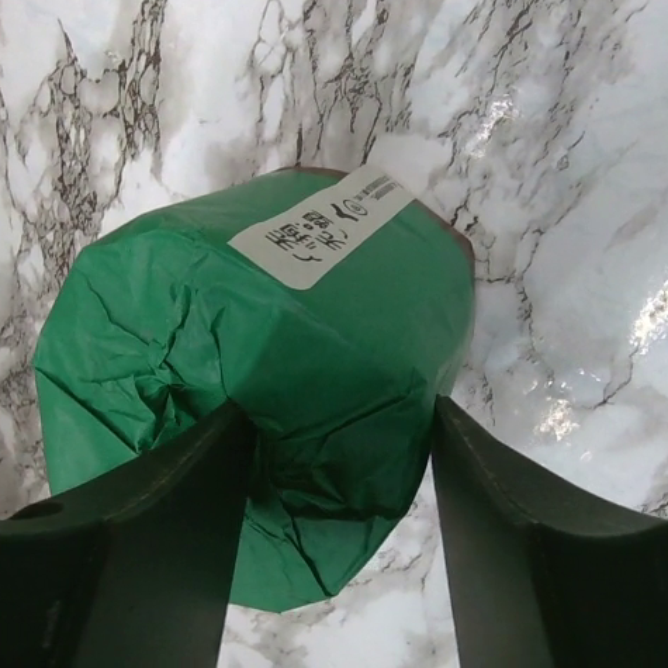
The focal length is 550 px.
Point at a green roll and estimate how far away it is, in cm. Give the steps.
Location: (303, 296)
Edge pixels: (84, 250), (425, 459)
Size in pixels = sqrt((425 - 84)^2 + (459 - 250)^2) = 400 px
True size ≈ 9.3 cm
Depth = focal length * true size / size in pixels = 550 * 9.3 / 400 = 12.8 cm
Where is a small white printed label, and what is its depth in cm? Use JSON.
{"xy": [297, 245], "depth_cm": 13.1}
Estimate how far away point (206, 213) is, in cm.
13.0
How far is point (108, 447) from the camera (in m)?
0.141
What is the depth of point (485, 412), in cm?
23.3
